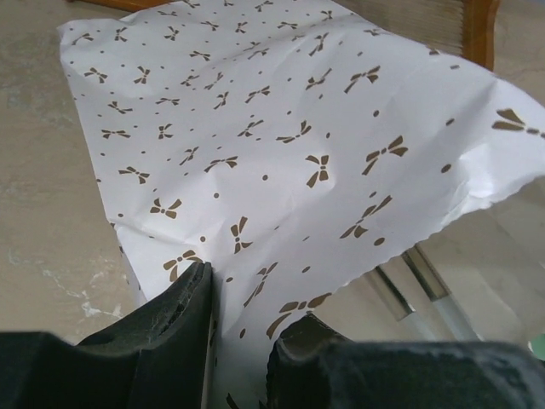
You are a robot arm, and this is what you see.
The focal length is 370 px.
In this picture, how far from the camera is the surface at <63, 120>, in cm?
36.5 centimeters
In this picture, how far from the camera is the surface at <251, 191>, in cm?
15.5 centimeters
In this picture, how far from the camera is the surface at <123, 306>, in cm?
34.0 centimeters
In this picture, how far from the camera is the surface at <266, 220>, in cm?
14.4 centimeters
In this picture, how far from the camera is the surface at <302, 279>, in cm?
10.7 centimeters
